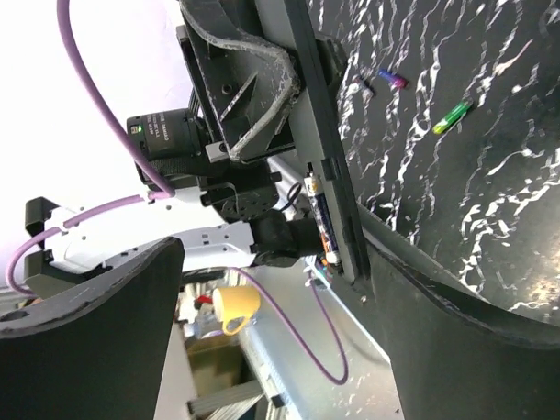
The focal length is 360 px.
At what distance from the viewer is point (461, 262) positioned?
38.3cm

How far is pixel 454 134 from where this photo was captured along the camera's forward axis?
1.243 ft

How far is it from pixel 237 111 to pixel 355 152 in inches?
14.16

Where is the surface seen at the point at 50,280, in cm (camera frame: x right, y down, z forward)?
(-23.4, 7.1, 36.0)

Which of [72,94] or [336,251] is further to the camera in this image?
[72,94]

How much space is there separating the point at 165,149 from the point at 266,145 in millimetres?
116

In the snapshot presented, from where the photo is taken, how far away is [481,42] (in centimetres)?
34.5

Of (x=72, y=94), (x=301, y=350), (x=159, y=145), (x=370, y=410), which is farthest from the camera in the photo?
(x=301, y=350)

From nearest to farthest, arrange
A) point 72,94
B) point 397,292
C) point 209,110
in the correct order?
point 397,292, point 209,110, point 72,94

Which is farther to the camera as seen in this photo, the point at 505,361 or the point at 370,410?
the point at 370,410

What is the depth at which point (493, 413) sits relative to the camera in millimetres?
67

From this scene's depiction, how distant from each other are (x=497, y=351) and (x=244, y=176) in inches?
11.33

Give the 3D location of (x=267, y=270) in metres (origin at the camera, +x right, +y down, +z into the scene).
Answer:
(-0.030, 0.144, 0.850)

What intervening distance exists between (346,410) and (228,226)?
0.374 m

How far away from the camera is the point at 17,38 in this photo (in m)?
0.557

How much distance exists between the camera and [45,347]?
6.2 centimetres

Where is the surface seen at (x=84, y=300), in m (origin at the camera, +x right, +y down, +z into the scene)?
(-0.049, 0.022, 0.088)

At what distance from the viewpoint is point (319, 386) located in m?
0.671

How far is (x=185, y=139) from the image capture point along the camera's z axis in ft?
0.912

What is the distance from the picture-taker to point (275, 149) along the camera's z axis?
0.698 ft

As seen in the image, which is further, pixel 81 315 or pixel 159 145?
pixel 159 145

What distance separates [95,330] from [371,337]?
500 millimetres
